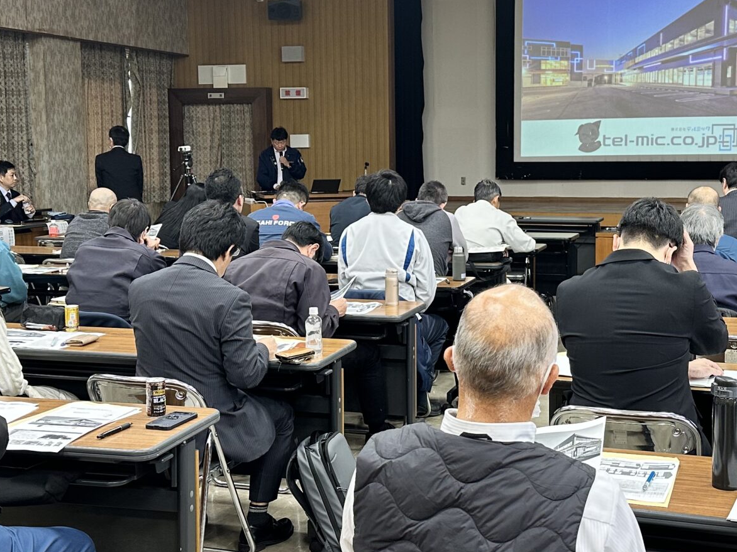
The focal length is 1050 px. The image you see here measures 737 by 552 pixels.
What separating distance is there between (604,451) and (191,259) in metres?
1.80

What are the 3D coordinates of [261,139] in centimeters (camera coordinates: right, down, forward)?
(-133, -173, 1327)

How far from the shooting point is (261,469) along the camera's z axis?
4.34 m

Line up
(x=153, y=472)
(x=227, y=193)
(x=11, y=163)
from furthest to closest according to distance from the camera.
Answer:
1. (x=11, y=163)
2. (x=227, y=193)
3. (x=153, y=472)

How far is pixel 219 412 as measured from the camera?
3687 millimetres

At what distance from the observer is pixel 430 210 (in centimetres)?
691

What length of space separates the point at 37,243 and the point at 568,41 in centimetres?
635

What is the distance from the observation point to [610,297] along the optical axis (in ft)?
11.3

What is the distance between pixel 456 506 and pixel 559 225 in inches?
391

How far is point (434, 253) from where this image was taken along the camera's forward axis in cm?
690

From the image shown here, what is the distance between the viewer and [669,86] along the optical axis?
11854mm

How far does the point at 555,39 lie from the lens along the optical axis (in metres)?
12.2

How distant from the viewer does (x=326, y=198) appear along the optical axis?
39.9ft

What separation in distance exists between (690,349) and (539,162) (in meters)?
9.26

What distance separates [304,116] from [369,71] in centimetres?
102

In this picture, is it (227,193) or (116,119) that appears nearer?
(227,193)

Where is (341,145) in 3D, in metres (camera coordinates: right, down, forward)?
(-0.32, -1.64, 13.06)

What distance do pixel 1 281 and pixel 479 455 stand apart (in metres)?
4.93

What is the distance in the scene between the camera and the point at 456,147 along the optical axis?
42.4 ft

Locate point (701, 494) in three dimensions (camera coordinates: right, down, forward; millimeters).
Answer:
(770, 505, 2398)

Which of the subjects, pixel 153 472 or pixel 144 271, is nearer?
pixel 153 472

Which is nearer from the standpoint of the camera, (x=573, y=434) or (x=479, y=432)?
(x=479, y=432)

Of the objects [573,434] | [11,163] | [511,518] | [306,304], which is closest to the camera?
[511,518]
